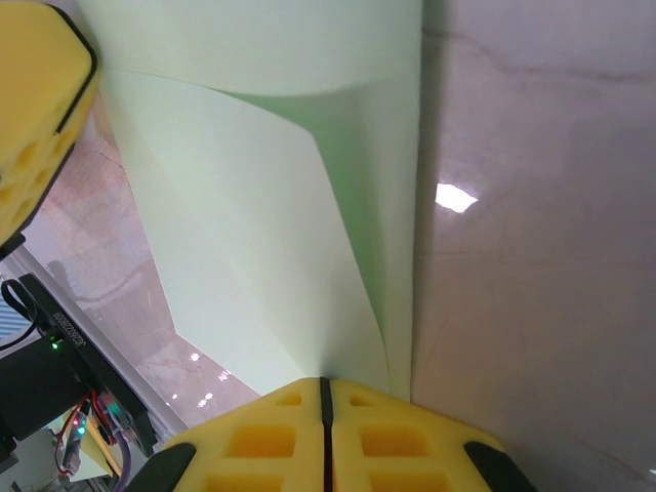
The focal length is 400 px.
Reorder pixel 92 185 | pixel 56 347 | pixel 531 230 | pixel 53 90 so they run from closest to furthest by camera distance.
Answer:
pixel 531 230, pixel 53 90, pixel 92 185, pixel 56 347

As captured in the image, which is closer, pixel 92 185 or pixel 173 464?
pixel 173 464

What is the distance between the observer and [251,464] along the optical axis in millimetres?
57

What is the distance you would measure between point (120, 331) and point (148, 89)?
17.1cm

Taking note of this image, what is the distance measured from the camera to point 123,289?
0.583 feet

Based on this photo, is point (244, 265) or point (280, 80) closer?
point (280, 80)

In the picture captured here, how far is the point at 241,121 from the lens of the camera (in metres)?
0.072

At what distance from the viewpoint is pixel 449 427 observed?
6.6 cm

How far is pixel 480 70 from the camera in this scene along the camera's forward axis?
0.043 m

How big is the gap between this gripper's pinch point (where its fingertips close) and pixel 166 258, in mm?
68

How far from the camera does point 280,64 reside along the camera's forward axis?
60 millimetres

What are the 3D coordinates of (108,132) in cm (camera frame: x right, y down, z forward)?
(-6.1, -3.3, 11.4)

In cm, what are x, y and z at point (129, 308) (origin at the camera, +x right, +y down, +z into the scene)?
(-8.9, 2.8, 18.5)

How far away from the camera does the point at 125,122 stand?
0.103 metres

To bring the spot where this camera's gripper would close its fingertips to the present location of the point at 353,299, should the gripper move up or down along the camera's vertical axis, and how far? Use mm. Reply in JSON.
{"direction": "up", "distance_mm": 26}

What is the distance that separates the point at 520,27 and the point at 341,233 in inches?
1.45

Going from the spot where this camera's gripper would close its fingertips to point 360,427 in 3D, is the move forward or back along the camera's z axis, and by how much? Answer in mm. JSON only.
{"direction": "back", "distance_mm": 25}

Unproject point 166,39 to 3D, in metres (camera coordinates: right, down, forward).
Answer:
(-0.030, -0.040, 0.076)

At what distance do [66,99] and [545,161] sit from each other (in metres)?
0.097

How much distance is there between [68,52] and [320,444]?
97 millimetres

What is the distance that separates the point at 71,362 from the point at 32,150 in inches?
10.90

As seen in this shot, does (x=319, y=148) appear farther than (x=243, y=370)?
No

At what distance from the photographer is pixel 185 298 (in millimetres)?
131

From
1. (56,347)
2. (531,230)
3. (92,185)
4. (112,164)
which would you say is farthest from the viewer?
(56,347)

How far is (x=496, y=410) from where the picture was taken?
0.207 ft

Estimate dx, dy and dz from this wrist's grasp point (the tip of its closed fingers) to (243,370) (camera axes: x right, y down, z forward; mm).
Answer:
(-26, 3, 31)

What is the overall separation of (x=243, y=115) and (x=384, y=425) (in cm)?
5.9
